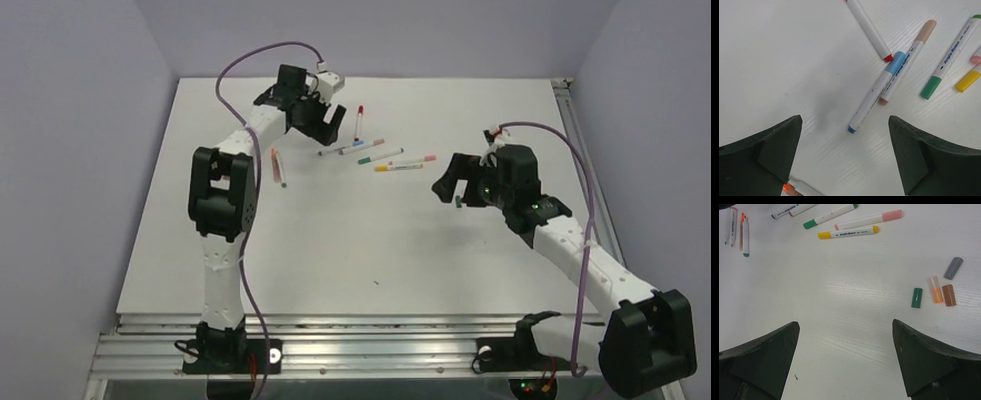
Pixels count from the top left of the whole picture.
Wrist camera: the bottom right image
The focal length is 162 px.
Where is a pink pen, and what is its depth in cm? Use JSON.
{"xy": [868, 219], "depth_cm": 27.7}
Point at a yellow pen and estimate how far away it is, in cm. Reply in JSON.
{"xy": [848, 232], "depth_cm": 29.3}
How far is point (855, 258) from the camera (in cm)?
29.3
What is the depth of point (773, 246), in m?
0.386
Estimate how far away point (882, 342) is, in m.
0.265
